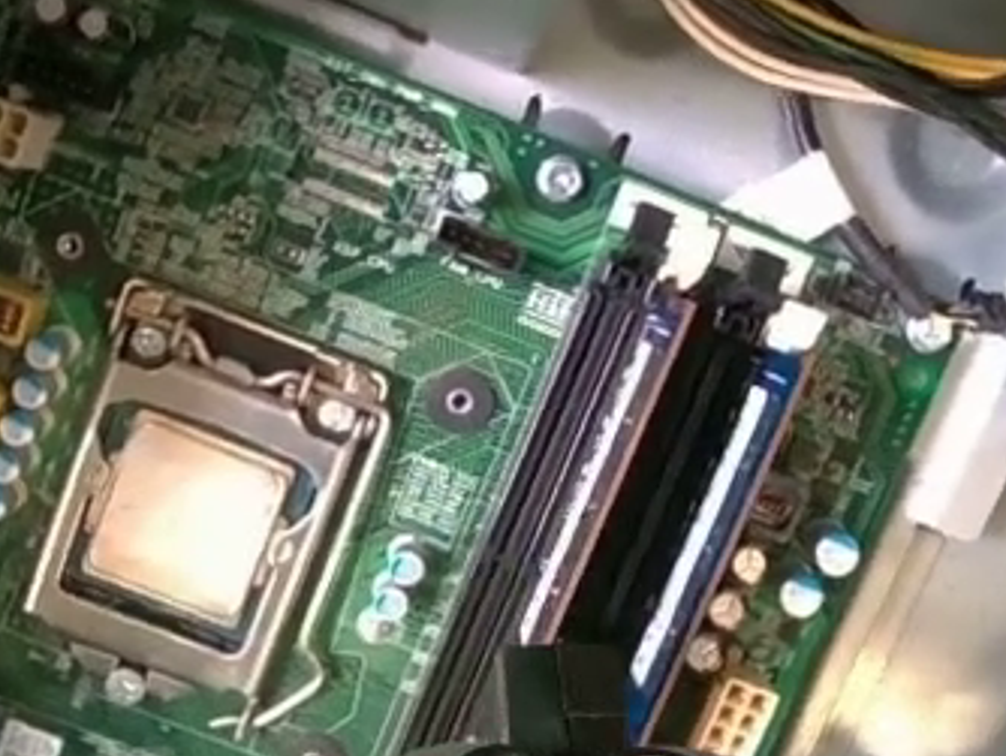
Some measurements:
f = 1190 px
Query: Hey, how would you shift the square silver processor located at x=230, y=453 so it ends up where the motherboard located at x=115, y=414 is? Use the camera's left/right, up/down and forward/back. Report lengths in centimeters.
Result: left by 2.0 centimeters, up by 0.7 centimeters and back by 0.0 centimeters
Query: Looking at this image, is the square silver processor located at x=230, y=453 narrow enough for a gripper whose fingers open to 6.4 centimeters? True or false?
Result: true
